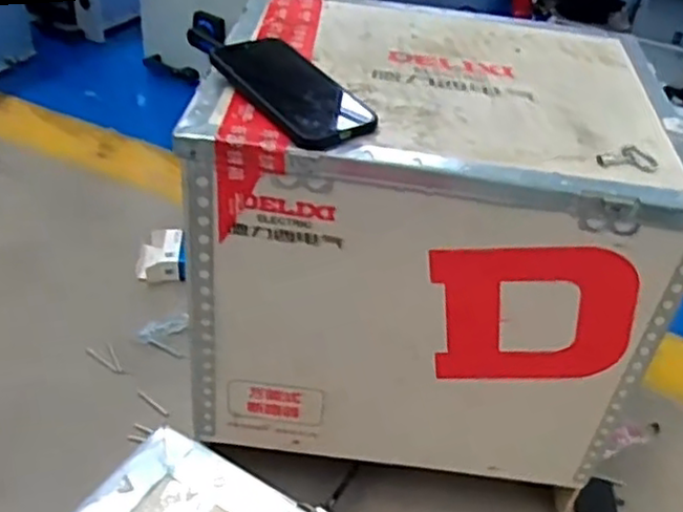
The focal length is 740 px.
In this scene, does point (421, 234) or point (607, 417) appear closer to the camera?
point (421, 234)

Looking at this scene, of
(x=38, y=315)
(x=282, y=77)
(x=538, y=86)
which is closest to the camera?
(x=282, y=77)

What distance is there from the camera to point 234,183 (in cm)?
61.5

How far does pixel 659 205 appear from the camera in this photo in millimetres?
584

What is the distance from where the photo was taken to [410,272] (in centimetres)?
65.1

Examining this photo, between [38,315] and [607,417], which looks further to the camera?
[38,315]

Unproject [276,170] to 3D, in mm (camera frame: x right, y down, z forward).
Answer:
(-53, -70, 600)

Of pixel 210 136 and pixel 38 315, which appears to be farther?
pixel 38 315

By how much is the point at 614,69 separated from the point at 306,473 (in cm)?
58.6

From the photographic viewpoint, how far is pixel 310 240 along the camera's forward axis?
0.642 m

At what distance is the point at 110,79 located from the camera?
1.950 m

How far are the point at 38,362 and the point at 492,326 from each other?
62.0 cm

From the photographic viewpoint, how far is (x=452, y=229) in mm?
624

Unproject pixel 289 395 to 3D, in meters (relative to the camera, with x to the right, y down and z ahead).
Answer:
(-0.055, 0.145, 0.771)

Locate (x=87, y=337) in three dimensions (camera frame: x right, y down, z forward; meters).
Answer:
(-0.352, 0.113, 1.031)

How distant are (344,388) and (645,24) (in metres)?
1.736

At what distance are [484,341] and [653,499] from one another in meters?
0.398

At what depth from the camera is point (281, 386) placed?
761 millimetres

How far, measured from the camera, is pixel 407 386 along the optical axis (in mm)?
740

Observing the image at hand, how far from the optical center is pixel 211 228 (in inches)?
25.31

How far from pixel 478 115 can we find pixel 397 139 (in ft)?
0.313

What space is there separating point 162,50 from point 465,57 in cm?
112.1

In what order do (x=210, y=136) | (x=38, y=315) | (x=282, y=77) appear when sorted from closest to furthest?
(x=210, y=136) → (x=282, y=77) → (x=38, y=315)
